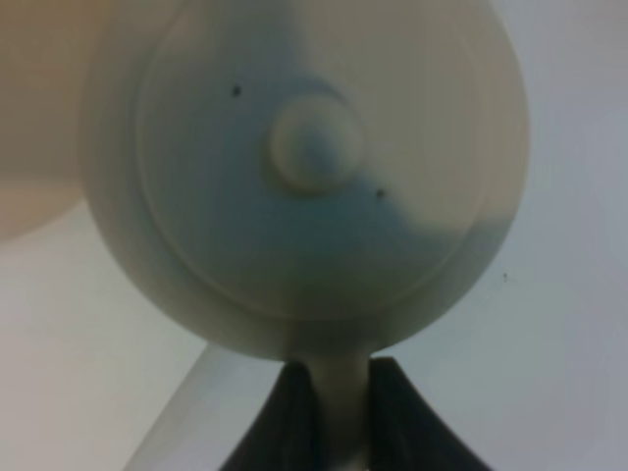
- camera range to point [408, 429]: 8.8 centimeters
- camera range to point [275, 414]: 9.5 centimeters
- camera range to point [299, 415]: 9.4 centimeters
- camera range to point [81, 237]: 24.7 centimeters
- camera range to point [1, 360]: 27.8 centimeters
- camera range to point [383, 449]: 9.6 centimeters
